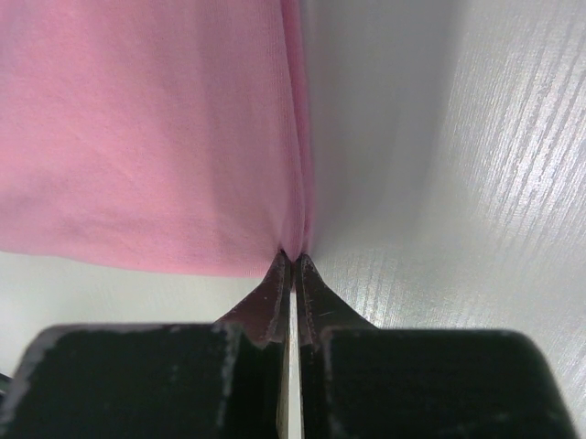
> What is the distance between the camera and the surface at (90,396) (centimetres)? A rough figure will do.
about 3 cm
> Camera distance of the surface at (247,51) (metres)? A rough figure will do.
about 0.11 m
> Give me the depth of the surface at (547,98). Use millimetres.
about 98 mm
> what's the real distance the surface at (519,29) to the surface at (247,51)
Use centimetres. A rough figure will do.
about 8 cm
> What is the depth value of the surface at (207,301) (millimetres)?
about 189 mm
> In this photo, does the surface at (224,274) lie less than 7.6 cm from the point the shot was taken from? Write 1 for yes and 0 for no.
0
